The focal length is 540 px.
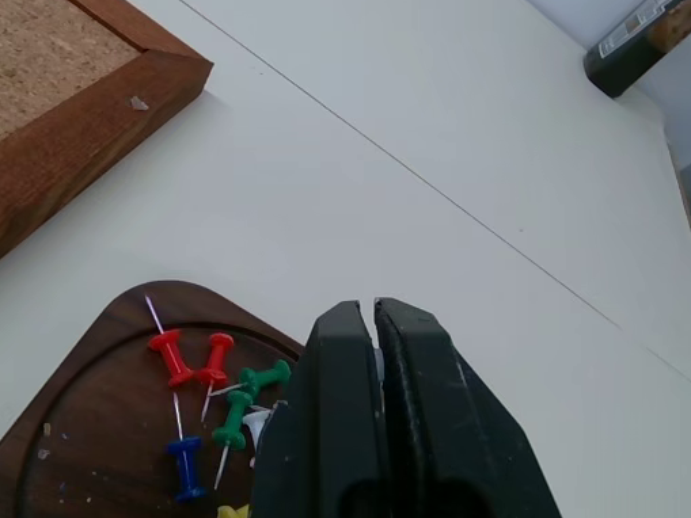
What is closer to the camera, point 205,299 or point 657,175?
point 205,299

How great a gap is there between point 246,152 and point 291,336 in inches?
3.28

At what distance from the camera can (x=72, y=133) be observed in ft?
0.513

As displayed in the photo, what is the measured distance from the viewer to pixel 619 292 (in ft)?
1.077

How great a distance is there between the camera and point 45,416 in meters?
0.119

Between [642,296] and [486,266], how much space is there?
0.456 feet

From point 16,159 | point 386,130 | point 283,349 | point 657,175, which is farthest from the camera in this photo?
point 657,175

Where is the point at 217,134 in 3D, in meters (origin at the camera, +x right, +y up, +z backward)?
(-0.052, 0.051, -0.215)

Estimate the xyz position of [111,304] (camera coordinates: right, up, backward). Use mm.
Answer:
(-64, -12, -141)

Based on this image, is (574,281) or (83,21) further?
(574,281)

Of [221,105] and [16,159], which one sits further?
[221,105]

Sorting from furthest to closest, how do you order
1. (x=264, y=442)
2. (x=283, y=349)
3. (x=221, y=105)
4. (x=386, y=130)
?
1. (x=386, y=130)
2. (x=221, y=105)
3. (x=283, y=349)
4. (x=264, y=442)

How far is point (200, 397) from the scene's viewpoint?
14.8 centimetres

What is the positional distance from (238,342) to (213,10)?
0.609ft

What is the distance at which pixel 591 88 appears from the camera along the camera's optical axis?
52.0 centimetres

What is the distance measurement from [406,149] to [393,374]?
22.9 centimetres

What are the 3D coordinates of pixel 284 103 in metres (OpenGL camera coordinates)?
(-0.029, 0.074, -0.253)

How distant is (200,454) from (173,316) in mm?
40

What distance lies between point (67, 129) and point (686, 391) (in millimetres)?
334

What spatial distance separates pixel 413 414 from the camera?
0.066 metres

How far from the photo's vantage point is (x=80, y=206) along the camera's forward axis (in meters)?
0.161

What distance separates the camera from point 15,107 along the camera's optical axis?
0.502 ft

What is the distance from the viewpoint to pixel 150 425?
0.445 feet
